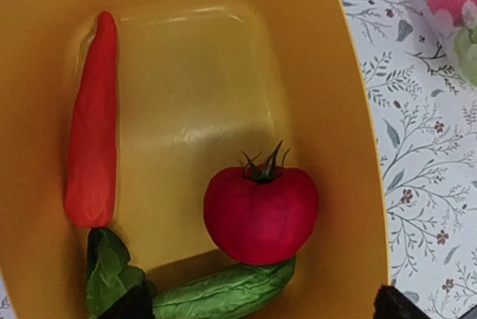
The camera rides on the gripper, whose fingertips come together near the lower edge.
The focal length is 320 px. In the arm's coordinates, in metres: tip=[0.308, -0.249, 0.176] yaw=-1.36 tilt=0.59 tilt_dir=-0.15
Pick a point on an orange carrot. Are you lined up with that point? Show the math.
Orange carrot: at (93, 122)
Where the gripper would land: (224, 239)
Gap right in the image ≈ -0.095 m
Gap up in the image ≈ 0.079 m
Image right, in the arm's axes = (cos(yaw), sin(yaw)) = (cos(-1.36), sin(-1.36)) = (0.209, -0.978)
Image up, in the arm's axes = (-sin(yaw), cos(yaw)) = (0.978, 0.209)
Move = gap right × image right + gap up × image up = -0.095 × (0.209, -0.978) + 0.079 × (0.978, 0.209) = (0.057, 0.109) m
Target = tip + move = (0.308, -0.249) + (0.057, 0.109) = (0.365, -0.140) m
Distance to move = √(0.057² + 0.109²) = 0.123 m
Lined up (within 0.02 m)? 0.123 ≥ 0.02, so no
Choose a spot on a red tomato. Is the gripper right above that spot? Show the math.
Red tomato: at (261, 214)
Where the gripper would land: (224, 239)
Gap right in the image ≈ 0.021 m
Gap up in the image ≈ 0.018 m
Image right, in the arm's axes = (cos(yaw), sin(yaw)) = (cos(-1.36), sin(-1.36)) = (0.209, -0.978)
Image up, in the arm's axes = (-sin(yaw), cos(yaw)) = (0.978, 0.209)
Move = gap right × image right + gap up × image up = 0.021 × (0.209, -0.978) + 0.018 × (0.978, 0.209) = (0.022, -0.017) m
Target = tip + move = (0.308, -0.249) + (0.022, -0.017) = (0.330, -0.266) m
Distance to move = √(0.022² + (-0.017)²) = 0.028 m
Lined up (within 0.02 m)? 0.028 ≥ 0.02, so no
